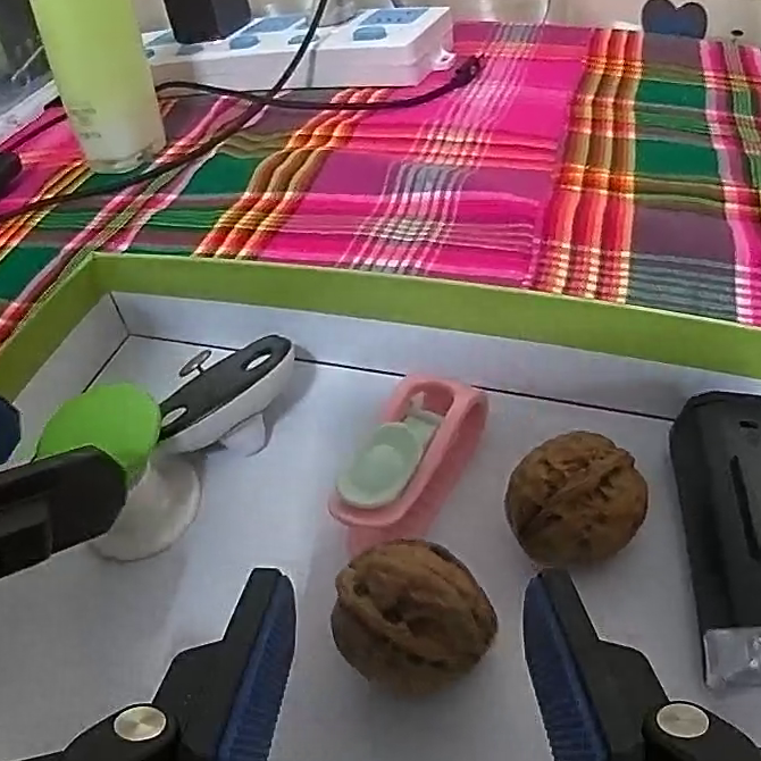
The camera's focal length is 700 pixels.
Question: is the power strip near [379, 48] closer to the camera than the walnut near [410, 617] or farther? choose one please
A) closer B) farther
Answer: B

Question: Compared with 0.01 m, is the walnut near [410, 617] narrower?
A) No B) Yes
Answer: A

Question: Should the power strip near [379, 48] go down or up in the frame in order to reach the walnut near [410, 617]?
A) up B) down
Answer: B

